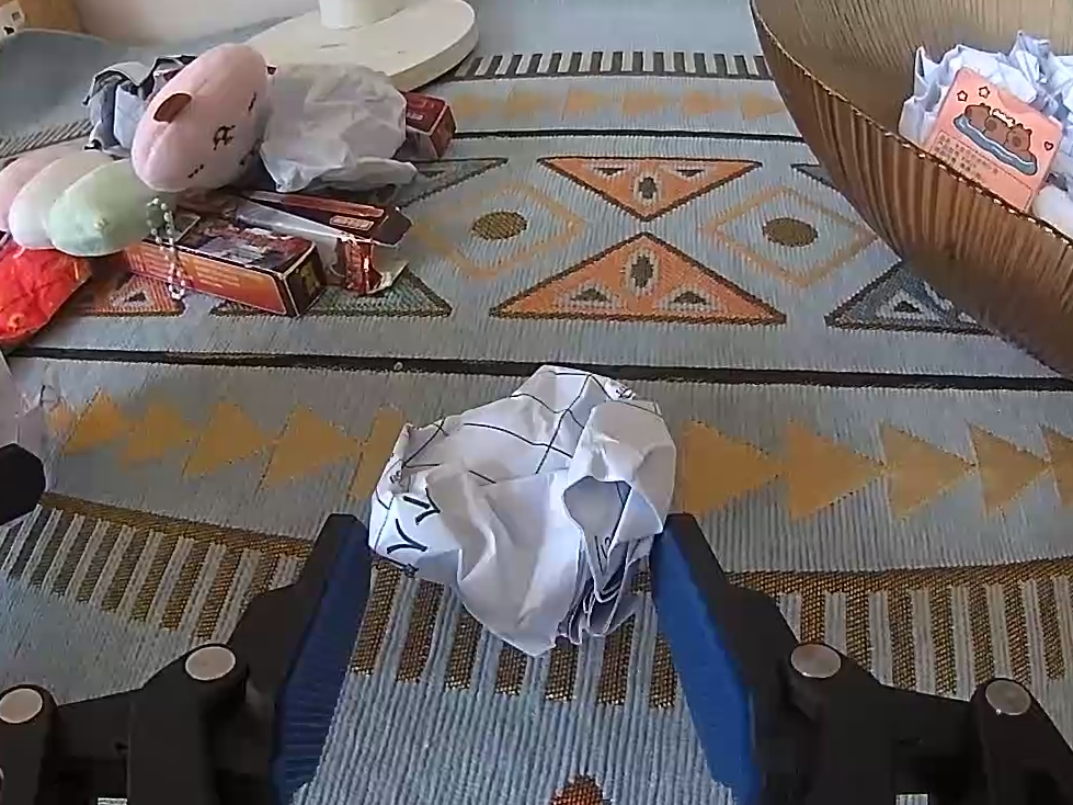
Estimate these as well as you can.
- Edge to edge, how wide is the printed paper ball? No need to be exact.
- 2 inches.
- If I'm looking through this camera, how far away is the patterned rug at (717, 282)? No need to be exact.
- 8 inches.
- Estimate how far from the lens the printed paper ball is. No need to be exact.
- 4 inches.
